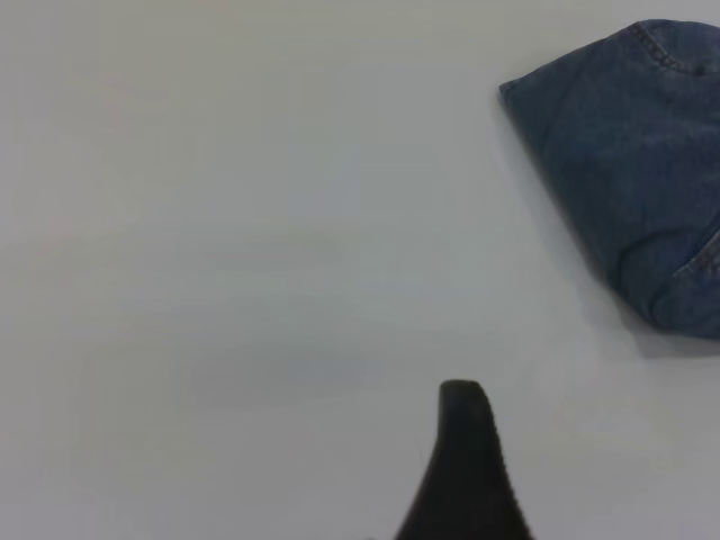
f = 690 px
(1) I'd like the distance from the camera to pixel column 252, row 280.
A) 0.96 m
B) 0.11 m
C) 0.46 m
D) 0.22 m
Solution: C)
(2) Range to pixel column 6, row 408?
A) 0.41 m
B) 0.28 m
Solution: A)
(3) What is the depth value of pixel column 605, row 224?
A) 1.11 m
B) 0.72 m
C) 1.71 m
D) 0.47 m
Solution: D)
